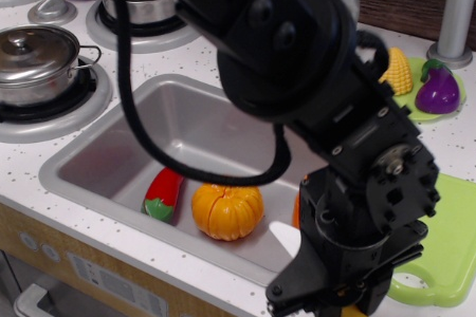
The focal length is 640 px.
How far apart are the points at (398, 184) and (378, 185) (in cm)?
1.3
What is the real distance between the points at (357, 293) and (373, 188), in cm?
15.8
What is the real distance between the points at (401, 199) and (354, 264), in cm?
6.7
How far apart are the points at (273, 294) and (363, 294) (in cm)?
7.6
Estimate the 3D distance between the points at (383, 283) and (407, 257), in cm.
2.6
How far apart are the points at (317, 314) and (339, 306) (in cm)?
1.3
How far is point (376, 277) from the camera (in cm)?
37.8
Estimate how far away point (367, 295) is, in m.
0.40
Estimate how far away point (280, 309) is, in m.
0.37
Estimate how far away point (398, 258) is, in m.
0.39
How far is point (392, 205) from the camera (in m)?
0.29
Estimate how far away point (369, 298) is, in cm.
39.6
